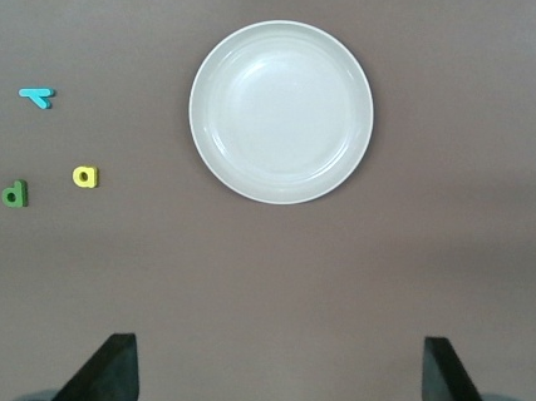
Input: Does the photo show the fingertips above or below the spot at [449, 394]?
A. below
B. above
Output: B
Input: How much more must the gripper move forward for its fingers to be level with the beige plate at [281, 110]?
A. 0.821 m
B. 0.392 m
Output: B
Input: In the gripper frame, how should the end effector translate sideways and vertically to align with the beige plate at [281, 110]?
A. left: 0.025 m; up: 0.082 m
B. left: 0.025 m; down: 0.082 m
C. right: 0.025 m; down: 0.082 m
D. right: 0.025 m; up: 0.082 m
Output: A
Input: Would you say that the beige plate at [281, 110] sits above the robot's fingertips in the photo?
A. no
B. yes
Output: B
